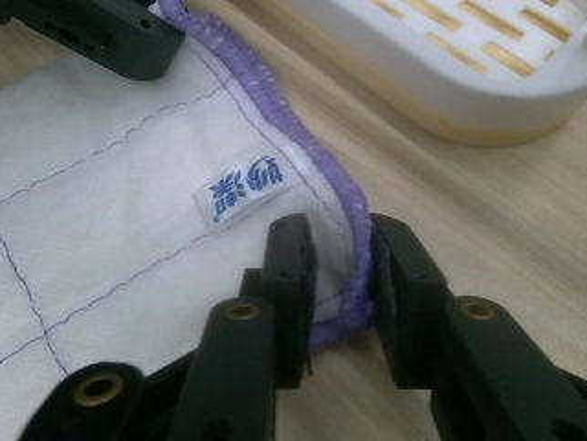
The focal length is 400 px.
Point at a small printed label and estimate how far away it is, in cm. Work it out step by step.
Location: (243, 188)
Opposite edges: (203, 212), (282, 163)
Size in the image = √((282 - 203)² + (212 - 163)²) = 93 px
Physical size ≈ 2.3 cm
Distance = focal length × physical size / size in the image = 400 × 2.3 / 93 = 9.9 cm
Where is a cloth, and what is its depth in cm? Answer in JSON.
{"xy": [79, 261], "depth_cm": 10.1}
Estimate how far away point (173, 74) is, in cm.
12.1
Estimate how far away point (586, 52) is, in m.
0.100
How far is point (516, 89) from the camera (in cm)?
9.9
